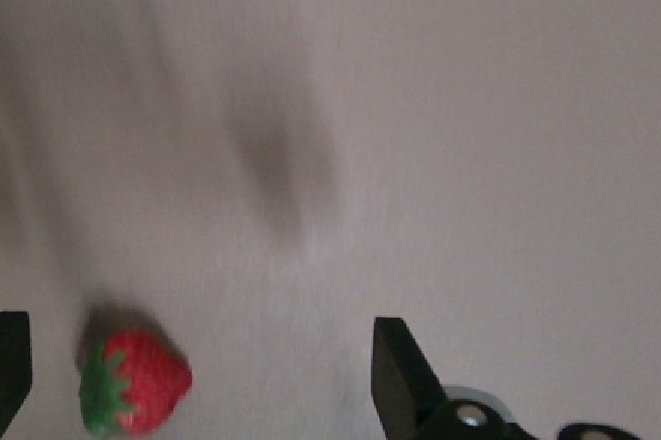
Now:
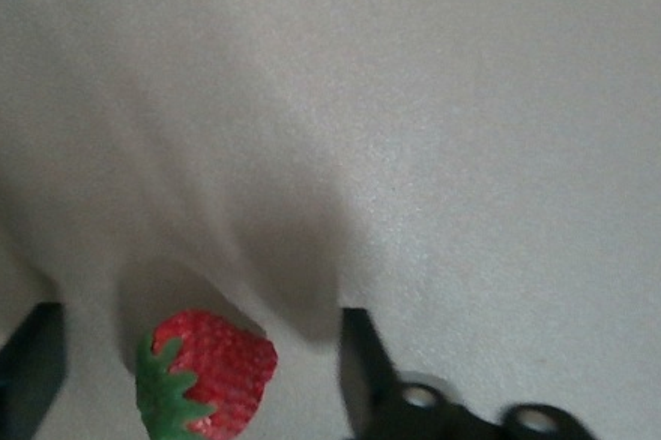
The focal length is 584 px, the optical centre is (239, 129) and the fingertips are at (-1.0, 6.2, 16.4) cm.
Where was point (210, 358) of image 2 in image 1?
[143, 371]
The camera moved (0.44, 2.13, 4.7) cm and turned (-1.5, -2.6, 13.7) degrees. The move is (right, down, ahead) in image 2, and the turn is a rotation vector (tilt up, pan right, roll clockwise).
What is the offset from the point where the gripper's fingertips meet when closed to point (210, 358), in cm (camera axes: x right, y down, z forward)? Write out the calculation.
In image 1: (143, 371)
Lens distortion: small, but the point shifts too little to triangulate reliably
Estimated depth ≈ 13.7 cm
Right of the camera = (x − centre x) × depth / focal length = (210 − 239) × 13.7 / 584 = -0.7 cm
Down from the camera = (y − centre y) × depth / focal length = (358 − 129) × 13.7 / 584 = 5.4 cm
Offset = (right, down, depth) − fingertips = (-0.7, 5.4, 13.7) − (-1.0, 6.2, 16.4) = (0.3, -0.8, -2.7) cm
Between the fingers? maybe
